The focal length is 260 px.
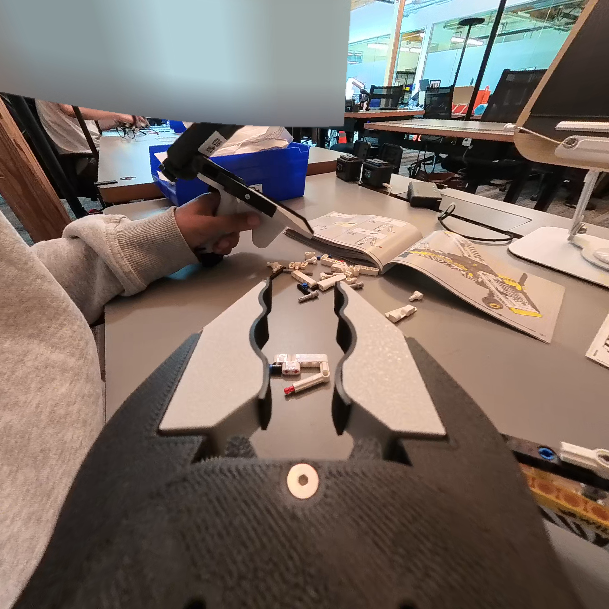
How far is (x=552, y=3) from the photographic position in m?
3.990

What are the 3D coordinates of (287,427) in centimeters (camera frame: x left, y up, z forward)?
(1.2, -8.7, 18.1)

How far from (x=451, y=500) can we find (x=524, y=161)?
7.317 feet

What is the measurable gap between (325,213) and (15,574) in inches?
20.87

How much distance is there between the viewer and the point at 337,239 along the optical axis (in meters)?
0.374

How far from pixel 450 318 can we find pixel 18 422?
343mm

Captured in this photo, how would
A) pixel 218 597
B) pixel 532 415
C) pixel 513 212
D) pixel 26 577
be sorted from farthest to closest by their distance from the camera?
1. pixel 513 212
2. pixel 532 415
3. pixel 26 577
4. pixel 218 597

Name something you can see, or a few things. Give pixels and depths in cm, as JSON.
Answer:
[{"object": "open instruction booklet", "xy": [379, 244], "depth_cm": 35.3}, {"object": "grey table", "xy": [461, 369], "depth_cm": 21.8}, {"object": "small white sub-assembly", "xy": [295, 367], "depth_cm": 21.1}]

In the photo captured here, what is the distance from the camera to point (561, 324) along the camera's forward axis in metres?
0.261

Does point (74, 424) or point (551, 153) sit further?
point (551, 153)

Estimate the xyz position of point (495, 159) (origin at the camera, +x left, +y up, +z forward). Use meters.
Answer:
(-1.139, 0.863, 1.522)

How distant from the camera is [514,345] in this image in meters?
0.238

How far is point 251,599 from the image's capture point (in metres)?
0.037

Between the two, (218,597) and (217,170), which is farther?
(217,170)

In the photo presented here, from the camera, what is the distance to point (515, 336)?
0.810 feet

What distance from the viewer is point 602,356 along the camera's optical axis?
0.742ft

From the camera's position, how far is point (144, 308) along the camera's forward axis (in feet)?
0.935

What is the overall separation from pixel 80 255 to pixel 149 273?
0.066 m
